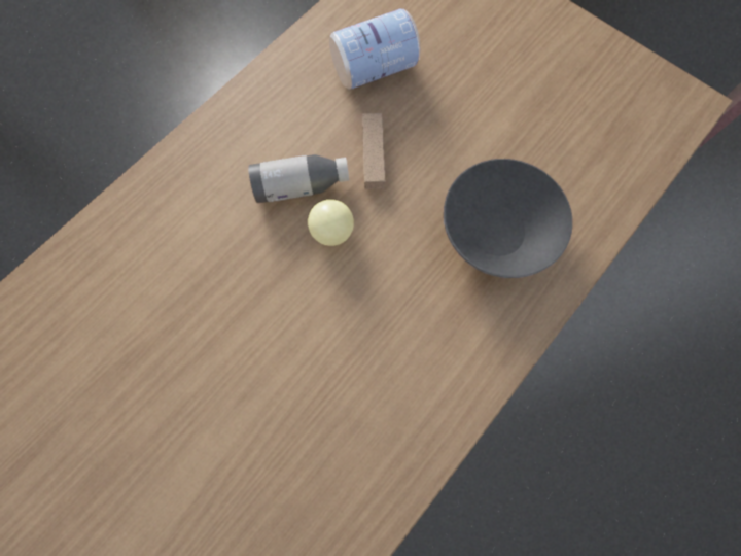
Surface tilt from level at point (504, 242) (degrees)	0 degrees
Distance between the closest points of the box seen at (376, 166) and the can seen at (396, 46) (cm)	4 cm
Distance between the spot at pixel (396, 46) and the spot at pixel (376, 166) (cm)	16 cm
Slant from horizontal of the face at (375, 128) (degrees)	0 degrees
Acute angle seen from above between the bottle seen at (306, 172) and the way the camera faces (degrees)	79 degrees
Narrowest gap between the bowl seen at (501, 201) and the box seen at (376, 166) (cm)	9 cm
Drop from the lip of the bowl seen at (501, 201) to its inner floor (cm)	5 cm
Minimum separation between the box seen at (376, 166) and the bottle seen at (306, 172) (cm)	2 cm
